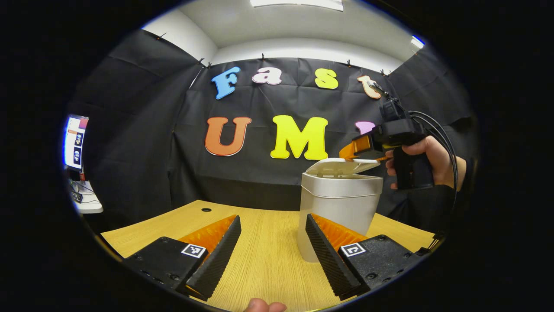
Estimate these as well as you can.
Is it the case that the bin at 339,207 is closer to the camera than the spot at 259,159?
yep
Is it the case that the spot at 319,196 is closer to the camera than the spot at 301,156?
yep
Report the point-to-point distance between the bin at 339,207 and the spot at 259,159. Use m.
Approximately 0.595 m.
is the spot at 386,210 nearer to camera compared to the spot at 346,63
yep
camera to the spot at 191,104 distance pls
Use m.
It's about 0.773 m away.
How far from the camera would you say the spot at 325,135 is (m)?
I'd say 0.777 m.
Tell me how far it is between the spot at 319,196 and the spot at 191,104. Use m.
I'd say 0.994 m.
